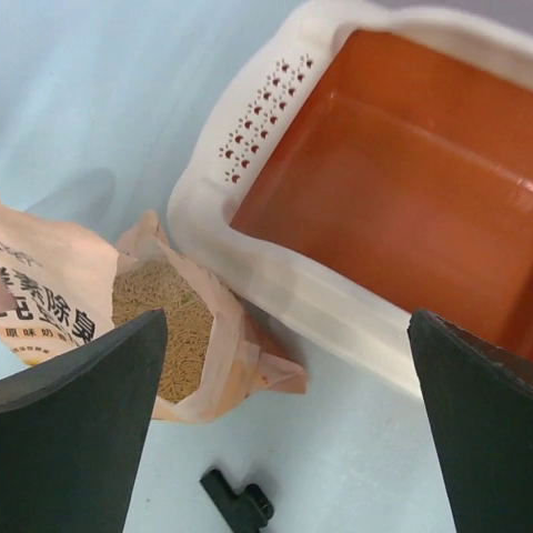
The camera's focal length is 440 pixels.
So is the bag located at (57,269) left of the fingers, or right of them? left
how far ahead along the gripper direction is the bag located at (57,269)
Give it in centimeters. 5.7 cm
